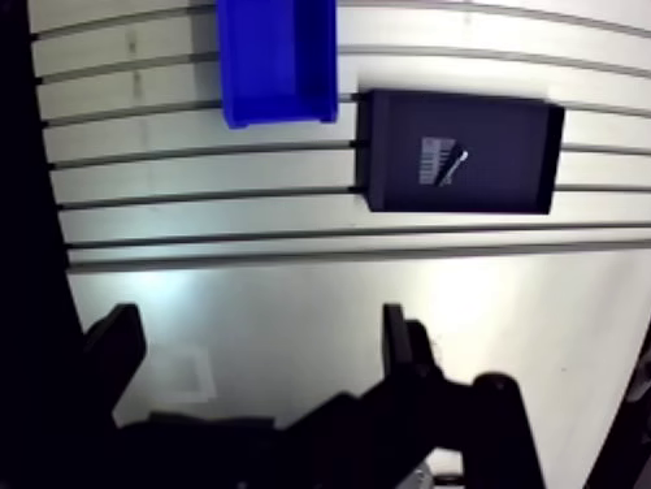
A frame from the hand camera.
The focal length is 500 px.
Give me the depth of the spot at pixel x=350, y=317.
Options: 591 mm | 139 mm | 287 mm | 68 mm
591 mm

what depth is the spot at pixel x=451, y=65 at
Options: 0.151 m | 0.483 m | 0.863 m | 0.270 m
0.483 m

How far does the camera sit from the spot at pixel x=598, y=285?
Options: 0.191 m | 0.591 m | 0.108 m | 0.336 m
0.591 m

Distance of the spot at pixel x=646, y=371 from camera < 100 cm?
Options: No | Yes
Yes

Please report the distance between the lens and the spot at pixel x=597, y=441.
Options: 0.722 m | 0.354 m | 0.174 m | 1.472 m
0.722 m

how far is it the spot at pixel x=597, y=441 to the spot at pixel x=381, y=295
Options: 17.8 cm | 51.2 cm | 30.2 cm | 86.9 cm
51.2 cm

